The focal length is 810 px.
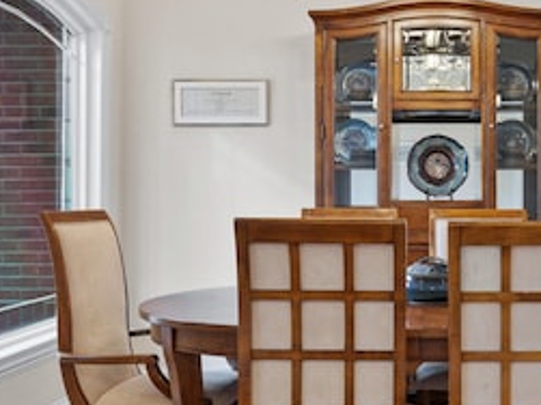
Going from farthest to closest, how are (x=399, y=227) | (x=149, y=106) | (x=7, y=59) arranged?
(x=149, y=106), (x=7, y=59), (x=399, y=227)

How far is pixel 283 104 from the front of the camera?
14.6 ft

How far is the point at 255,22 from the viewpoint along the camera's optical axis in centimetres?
447

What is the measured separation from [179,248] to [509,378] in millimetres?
2944

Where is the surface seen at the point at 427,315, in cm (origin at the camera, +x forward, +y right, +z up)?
(220, 43, -31)

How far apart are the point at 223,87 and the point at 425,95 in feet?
3.86

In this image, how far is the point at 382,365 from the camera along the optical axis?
72.6 inches

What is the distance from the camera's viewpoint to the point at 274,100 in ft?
14.6

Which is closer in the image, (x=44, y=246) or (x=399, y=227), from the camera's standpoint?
(x=399, y=227)

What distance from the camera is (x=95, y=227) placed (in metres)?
2.84

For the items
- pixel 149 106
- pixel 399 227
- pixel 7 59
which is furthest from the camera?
pixel 149 106

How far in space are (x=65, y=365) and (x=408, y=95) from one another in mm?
2059

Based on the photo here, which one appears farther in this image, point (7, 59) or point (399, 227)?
point (7, 59)

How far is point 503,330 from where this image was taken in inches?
69.8

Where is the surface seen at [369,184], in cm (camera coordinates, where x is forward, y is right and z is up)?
(397, 49, 9)

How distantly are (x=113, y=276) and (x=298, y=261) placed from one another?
1157 millimetres

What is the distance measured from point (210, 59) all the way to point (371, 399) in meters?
2.98

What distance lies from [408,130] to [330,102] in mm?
399

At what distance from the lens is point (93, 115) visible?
439 centimetres

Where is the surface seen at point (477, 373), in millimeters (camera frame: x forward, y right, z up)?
(1808, 470, -392)

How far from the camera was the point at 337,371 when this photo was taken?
1.86m

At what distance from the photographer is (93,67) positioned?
14.3 feet
